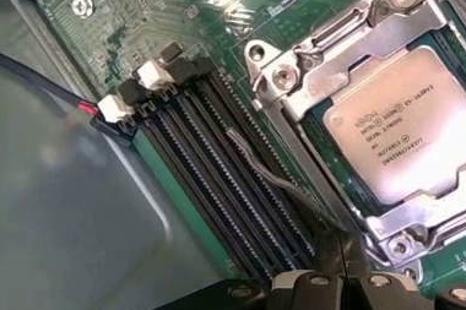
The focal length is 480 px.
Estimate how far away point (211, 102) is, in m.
0.17
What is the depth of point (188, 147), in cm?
17.5
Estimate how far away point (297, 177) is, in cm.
17.0
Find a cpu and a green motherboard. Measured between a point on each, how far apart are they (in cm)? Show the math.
Cpu: at (406, 126), depth: about 15.1 cm
Green motherboard: at (168, 3), depth: about 17.0 cm
Offset in the image plane: about 9.1 cm
Depth offset = 17.0 - 15.1 = 1.9 cm
Distance = sqrt(offset in the image plane^2 + depth offset^2) = sqrt(9.1^2 + 1.9^2) = 9.3 cm
